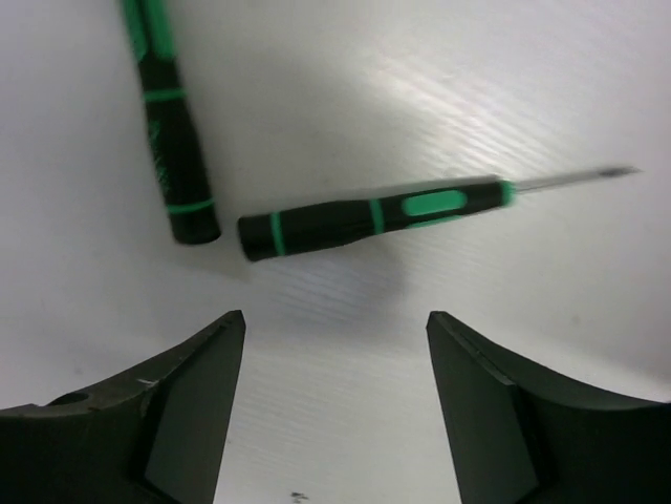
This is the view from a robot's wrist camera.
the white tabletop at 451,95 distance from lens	13.8cm
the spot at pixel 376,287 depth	16.8cm
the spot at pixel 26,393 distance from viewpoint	18.2cm
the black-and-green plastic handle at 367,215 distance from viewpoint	14.4cm
